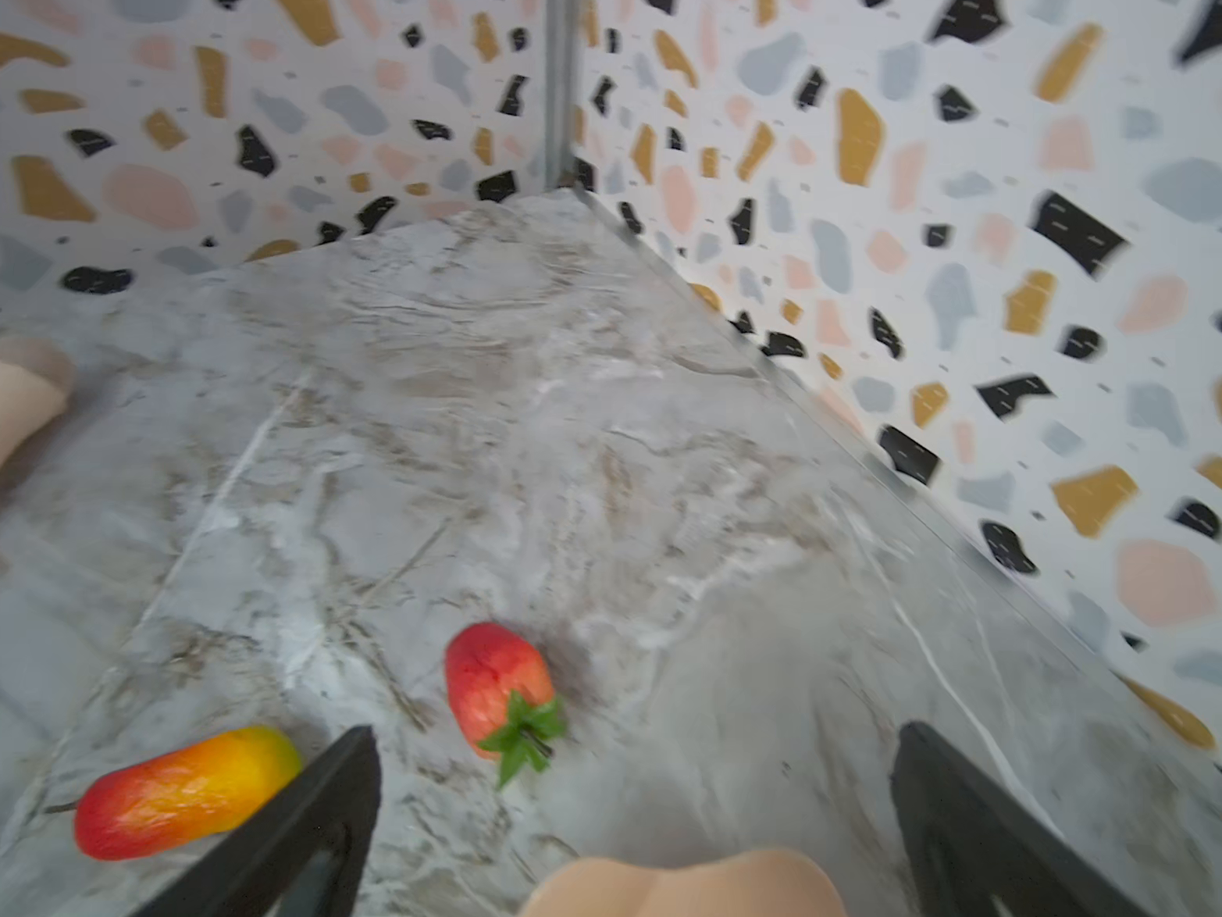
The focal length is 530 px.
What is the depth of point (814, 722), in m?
0.318
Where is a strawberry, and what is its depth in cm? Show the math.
Position in the image: (503, 699)
Opposite edges: (472, 624), (529, 762)
Span in the image = sqrt((529 - 472)**2 + (762 - 624)**2) = 149 px
True span ~ 7.3 cm
Distance = focal length * true span / span in the image = 530 * 7.3 / 149 = 26.0 cm
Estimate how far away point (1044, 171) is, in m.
0.317
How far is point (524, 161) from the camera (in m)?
0.665
